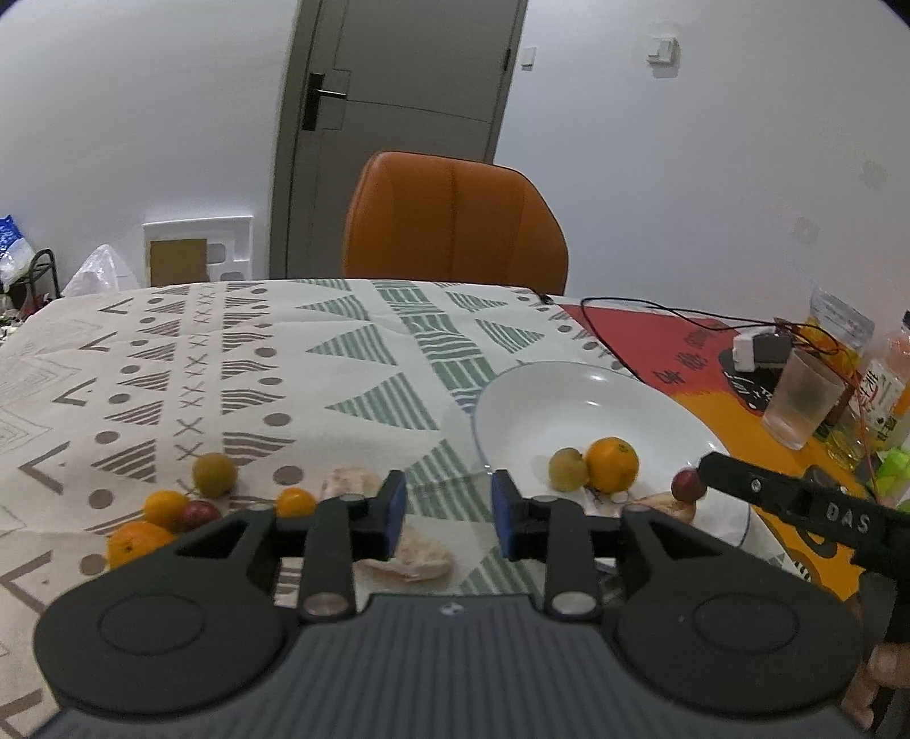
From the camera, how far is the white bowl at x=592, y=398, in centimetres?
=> 33.8 centimetres.
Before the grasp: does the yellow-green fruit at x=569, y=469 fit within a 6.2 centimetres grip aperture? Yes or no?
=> Yes.
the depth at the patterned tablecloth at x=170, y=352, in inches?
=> 12.3 inches.
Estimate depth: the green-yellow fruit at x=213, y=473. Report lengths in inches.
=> 8.1 inches.
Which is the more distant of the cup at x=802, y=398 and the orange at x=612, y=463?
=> The cup.
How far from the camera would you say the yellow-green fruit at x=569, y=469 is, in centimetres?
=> 25.2 centimetres.
